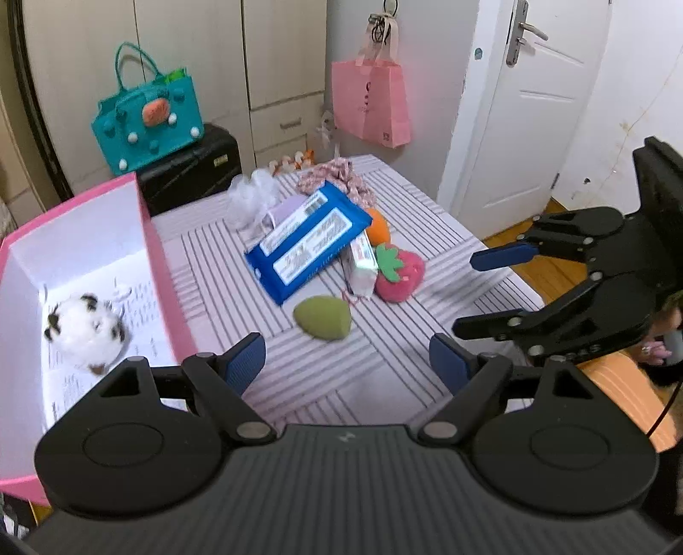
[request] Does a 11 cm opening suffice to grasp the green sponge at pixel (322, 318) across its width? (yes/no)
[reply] yes
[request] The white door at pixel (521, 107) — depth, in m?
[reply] about 0.85 m
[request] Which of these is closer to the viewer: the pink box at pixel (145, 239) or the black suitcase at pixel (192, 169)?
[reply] the pink box
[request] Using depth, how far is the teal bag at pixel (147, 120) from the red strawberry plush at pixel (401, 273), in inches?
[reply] about 29 in
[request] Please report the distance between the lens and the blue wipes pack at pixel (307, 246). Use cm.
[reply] about 32 cm
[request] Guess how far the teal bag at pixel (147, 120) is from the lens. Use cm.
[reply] about 63 cm
